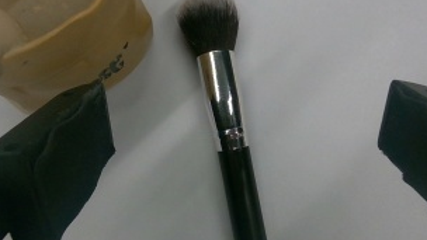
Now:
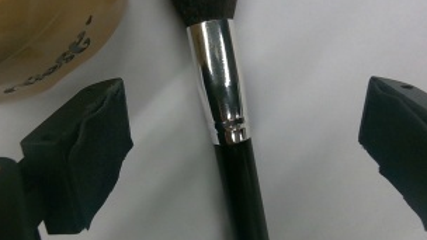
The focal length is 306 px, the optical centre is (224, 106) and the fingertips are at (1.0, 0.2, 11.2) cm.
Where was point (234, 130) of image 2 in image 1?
[234, 138]
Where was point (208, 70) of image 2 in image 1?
[213, 89]
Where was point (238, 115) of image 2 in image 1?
[237, 126]
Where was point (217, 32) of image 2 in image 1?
[220, 59]
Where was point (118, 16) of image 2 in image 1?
[146, 47]
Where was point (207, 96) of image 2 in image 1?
[212, 110]
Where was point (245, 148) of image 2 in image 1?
[243, 154]
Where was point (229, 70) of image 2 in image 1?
[230, 89]
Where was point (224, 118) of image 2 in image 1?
[225, 128]
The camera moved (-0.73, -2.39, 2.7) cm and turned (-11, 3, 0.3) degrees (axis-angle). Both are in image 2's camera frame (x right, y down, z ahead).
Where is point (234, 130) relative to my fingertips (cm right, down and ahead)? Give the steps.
Same point in image 1: (234, 138)
Lens distortion: small
Corrected for the turn = (234, 138) rotated by (11, -3, -0.3) degrees = (218, 79)
Parallax in y = 79 - 130 = -51 px
Pixels from centre = 79 - 106 = -27 px
Depth = (focal length * move down - pixels from centre * move ahead) / parallax = (306 * (-2.39) - (-27) * 2.7) / (-51) = (-731.34 - (-72.9)) / (-51) = -658.44 / (-51) = 12.9 cm
Right of the camera = (x - centre x) * depth / focal length = (234 - 224) * 12.9 / 306 = 0.4 cm
Down from the camera = (y - centre y) * depth / focal length = (130 - 106) * 12.9 / 306 = 1.0 cm
Offset = (right, down, depth) - fingertips = (0.4, 1.0, 12.9) - (1.0, 0.2, 11.2) = (-0.6, 0.8, 1.7) cm
If I closed now, would that point be between the fingertips? maybe
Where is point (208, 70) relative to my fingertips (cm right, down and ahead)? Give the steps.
Same point in image 1: (213, 89)
Lens distortion: small
Corrected for the turn = (213, 89) rotated by (11, -3, -0.3) degrees = (196, 29)
Parallax in y = 29 - 70 = -41 px
Pixels from centre = 29 - 106 = -77 px
Depth = (focal length * move down - pixels from centre * move ahead) / parallax = (306 * (-2.39) - (-77) * 2.7) / (-41) = (-731.34 - (-207.9)) / (-41) = -523.44 / (-41) = 12.8 cm
Right of the camera = (x - centre x) * depth / focal length = (208 - 224) * 12.8 / 306 = -0.7 cm
Down from the camera = (y - centre y) * depth / focal length = (70 - 106) * 12.8 / 306 = -1.5 cm
Offset = (right, down, depth) - fingertips = (-0.7, -1.5, 12.8) - (1.0, 0.2, 11.2) = (-1.7, -1.7, 1.6) cm
If I closed now, would that point be between the fingertips? no
